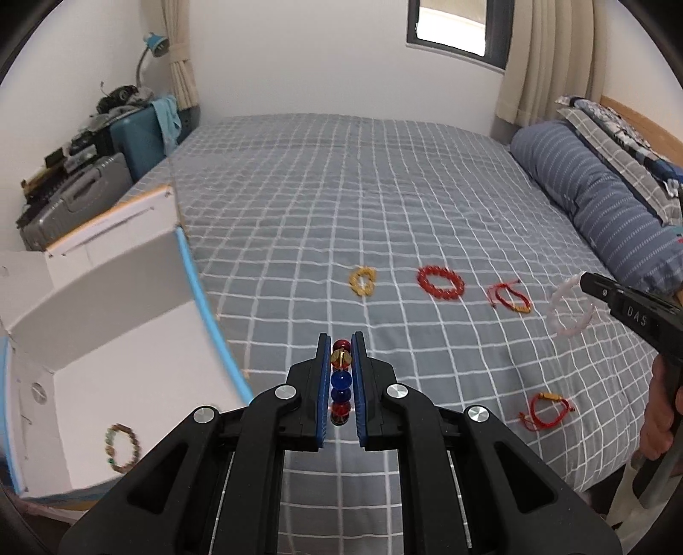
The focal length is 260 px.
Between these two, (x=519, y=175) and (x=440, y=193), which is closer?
(x=440, y=193)

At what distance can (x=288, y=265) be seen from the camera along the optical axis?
15.51 inches

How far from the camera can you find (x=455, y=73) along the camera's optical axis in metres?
0.805

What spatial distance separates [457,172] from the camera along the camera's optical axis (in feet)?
2.474

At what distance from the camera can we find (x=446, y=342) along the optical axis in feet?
1.004

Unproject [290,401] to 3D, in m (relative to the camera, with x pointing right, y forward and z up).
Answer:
(-0.015, 0.072, -0.036)

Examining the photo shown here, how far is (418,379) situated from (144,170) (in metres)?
1.073

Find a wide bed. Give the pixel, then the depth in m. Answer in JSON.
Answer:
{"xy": [342, 179], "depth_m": 0.647}

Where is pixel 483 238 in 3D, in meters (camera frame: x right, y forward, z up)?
(0.306, 0.494, 0.091)

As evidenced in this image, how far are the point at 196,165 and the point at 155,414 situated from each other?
0.790 meters

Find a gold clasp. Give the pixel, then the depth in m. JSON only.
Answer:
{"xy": [545, 410], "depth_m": 0.229}

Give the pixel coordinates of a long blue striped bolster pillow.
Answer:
(593, 192)

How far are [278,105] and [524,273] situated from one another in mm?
1139

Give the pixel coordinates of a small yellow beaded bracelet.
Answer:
(363, 281)

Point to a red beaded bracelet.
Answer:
(441,282)

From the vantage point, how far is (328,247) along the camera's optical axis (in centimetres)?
43.3

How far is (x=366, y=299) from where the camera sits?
1.163 feet

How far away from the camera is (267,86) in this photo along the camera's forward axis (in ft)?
2.931

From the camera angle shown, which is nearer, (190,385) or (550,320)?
(190,385)

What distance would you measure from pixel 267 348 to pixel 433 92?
3.942ft

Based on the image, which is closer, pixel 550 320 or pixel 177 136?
pixel 550 320

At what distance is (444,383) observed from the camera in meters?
0.269

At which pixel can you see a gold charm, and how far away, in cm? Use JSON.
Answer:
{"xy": [511, 298], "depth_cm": 36.1}
